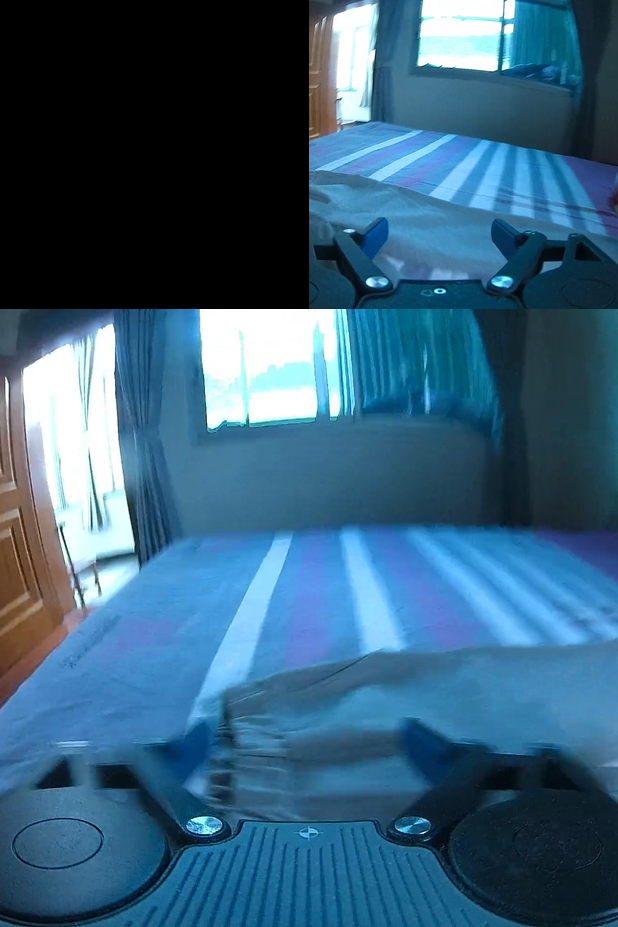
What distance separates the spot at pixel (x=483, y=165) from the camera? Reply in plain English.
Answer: Approximately 2.9 feet.
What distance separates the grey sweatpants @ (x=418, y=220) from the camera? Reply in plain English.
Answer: Approximately 1.3 feet.
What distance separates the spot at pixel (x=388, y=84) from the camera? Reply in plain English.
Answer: Approximately 6.4 feet.
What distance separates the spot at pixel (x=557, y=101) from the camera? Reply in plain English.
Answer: Approximately 6.0 feet.
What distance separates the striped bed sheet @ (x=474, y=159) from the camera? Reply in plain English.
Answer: Approximately 3.1 feet.
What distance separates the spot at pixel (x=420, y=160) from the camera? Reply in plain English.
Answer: Approximately 2.7 feet.
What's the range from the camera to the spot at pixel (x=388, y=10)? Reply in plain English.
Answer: About 5.5 feet from the camera.
